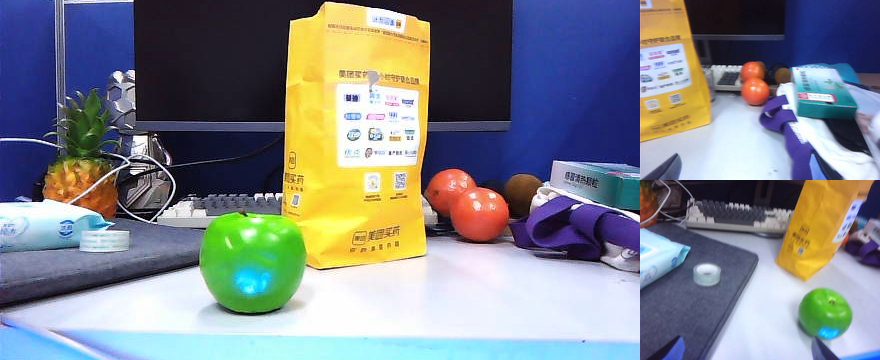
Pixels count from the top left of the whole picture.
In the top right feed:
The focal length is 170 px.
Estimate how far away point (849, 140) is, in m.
0.287
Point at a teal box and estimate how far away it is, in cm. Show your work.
Pixel: (821, 92)
Endpoints: (796, 92), (849, 91)
Size in the image = sqrt((849 - 796)**2 + (92 - 91)**2) = 53 px
Real size ~ 10.8 cm
Distance from the camera = focal length * real size / size in the image = 170 * 10.8 / 53 = 34.6 cm
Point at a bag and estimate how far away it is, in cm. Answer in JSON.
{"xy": [670, 71], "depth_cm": 31.7}
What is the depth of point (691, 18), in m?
0.506
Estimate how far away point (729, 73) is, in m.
0.596
